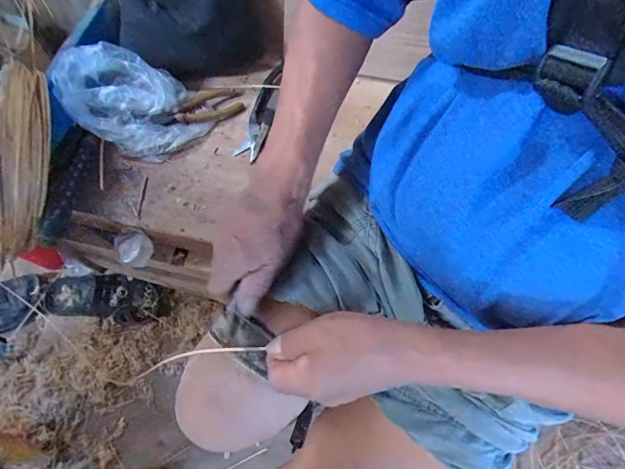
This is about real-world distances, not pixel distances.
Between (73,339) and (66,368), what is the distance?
0.181 ft

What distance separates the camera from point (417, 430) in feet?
1.21

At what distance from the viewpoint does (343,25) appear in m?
0.30

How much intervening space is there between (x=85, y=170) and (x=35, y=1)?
0.59m

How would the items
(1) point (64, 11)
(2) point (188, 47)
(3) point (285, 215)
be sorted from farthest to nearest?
(1) point (64, 11)
(2) point (188, 47)
(3) point (285, 215)

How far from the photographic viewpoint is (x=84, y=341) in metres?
0.70

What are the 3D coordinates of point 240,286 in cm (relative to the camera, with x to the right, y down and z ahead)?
(-6.2, 4.4, 30.1)

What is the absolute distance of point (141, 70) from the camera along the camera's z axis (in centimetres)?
53.9

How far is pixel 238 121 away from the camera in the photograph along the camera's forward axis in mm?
597

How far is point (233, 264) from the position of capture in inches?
11.59

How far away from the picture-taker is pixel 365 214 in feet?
1.14

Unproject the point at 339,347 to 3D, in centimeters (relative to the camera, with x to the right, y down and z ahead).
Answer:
(1.8, 8.0, 25.5)

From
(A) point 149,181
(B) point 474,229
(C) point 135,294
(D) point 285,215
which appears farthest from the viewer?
(C) point 135,294

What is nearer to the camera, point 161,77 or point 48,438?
point 161,77

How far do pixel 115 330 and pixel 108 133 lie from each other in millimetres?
419

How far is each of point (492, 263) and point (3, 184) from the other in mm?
581

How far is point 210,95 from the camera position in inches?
23.59

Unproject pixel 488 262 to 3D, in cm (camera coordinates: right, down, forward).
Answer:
(12.4, 2.0, 25.9)

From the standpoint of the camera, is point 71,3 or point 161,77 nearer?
point 161,77

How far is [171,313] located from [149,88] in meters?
0.45

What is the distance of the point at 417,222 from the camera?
0.965 ft

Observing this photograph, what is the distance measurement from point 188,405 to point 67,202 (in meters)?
0.37

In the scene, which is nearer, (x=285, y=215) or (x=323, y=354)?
(x=323, y=354)
